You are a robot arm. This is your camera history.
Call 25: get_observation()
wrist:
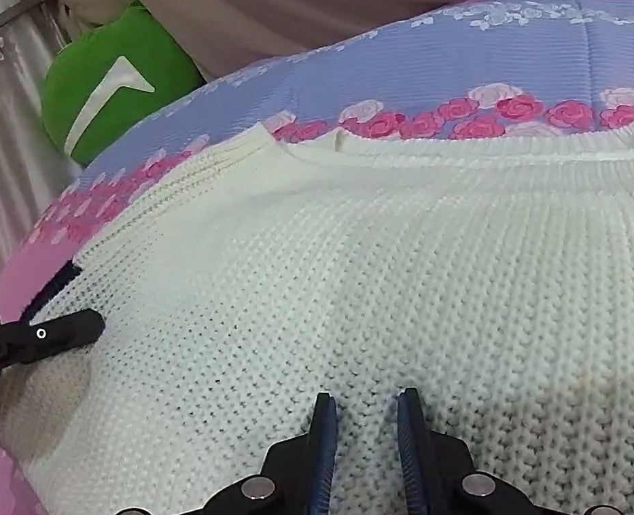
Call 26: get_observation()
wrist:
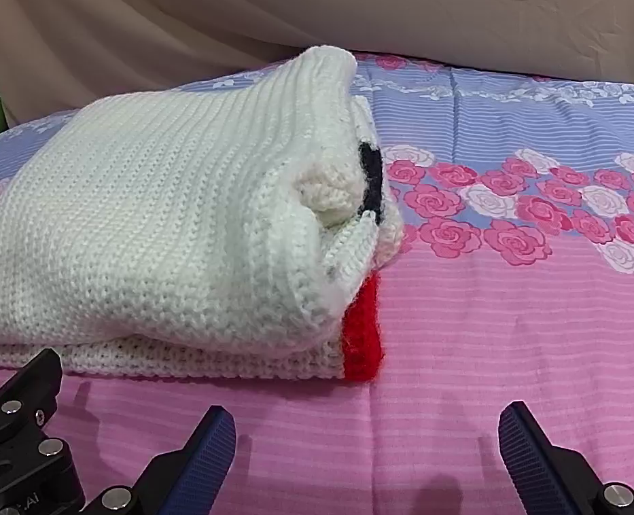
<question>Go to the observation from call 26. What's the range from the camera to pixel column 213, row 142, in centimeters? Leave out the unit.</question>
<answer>17.2</answer>
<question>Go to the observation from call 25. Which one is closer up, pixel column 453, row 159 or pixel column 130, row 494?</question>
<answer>pixel column 130, row 494</answer>
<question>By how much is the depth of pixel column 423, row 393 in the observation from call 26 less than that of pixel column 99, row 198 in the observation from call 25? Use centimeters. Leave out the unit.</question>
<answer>35.3</answer>
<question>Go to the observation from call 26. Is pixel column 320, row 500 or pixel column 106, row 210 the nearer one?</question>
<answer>pixel column 320, row 500</answer>
